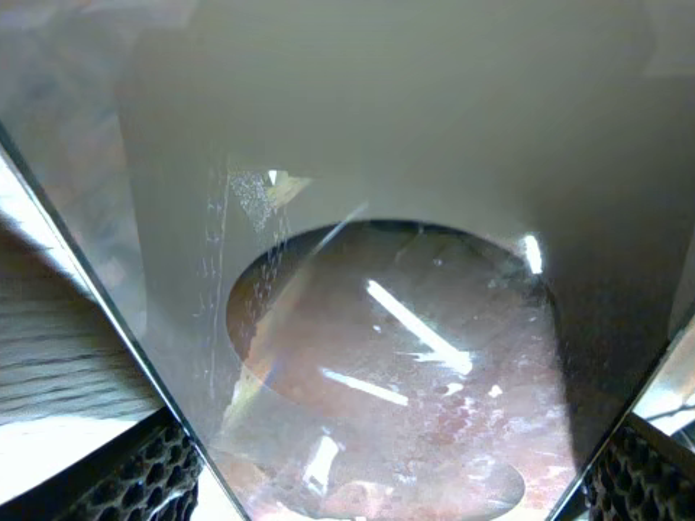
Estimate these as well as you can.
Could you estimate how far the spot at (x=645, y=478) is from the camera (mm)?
73
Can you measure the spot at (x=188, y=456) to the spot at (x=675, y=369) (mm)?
389
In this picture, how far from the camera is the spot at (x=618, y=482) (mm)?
81
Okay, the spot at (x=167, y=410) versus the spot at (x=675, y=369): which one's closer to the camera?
spot at (x=167, y=410)
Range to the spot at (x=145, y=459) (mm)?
82
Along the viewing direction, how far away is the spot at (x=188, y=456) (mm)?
98
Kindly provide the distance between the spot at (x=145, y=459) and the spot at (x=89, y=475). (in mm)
14
